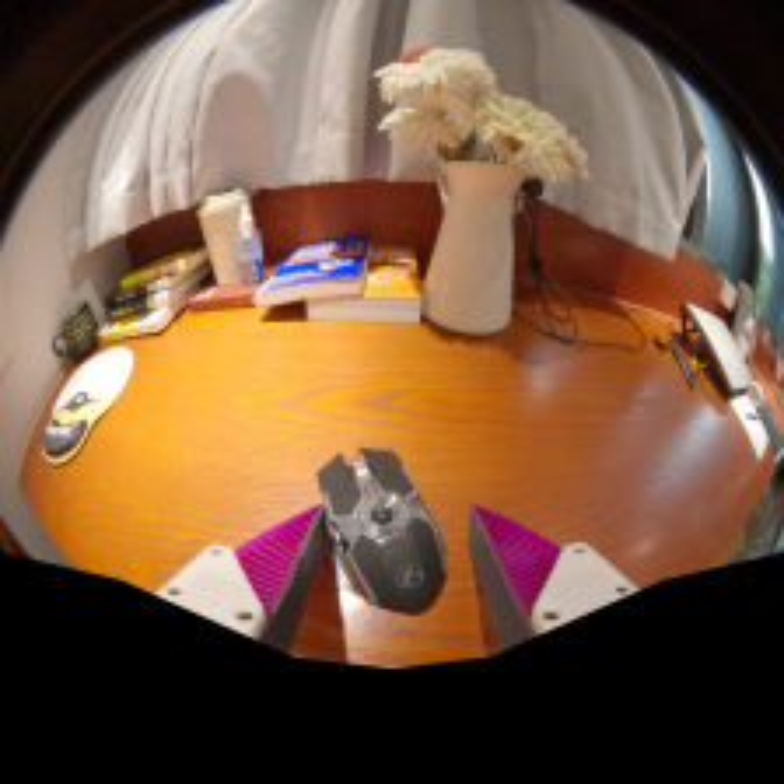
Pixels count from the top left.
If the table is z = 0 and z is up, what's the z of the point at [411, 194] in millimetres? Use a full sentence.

The point at [411, 194] is 149 millimeters above the table.

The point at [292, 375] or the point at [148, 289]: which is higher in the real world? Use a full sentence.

The one that's higher is the point at [148, 289].

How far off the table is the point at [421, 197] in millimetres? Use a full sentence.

Relative to the table, the height of the point at [421, 197] is 144 millimeters.

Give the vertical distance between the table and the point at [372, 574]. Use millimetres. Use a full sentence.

Relative to the table, the height of the point at [372, 574] is 28 millimeters.

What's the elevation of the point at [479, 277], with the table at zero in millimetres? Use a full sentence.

Relative to the table, the height of the point at [479, 277] is 78 millimeters.

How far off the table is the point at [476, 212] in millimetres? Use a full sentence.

Measured up from the table, the point at [476, 212] is at 156 millimeters.

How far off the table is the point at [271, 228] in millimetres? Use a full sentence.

Measured up from the table, the point at [271, 228] is at 93 millimeters.

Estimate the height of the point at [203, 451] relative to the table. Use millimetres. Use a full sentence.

Relative to the table, the height of the point at [203, 451] is 0 millimeters.

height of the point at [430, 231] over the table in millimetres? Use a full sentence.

Relative to the table, the height of the point at [430, 231] is 79 millimeters.

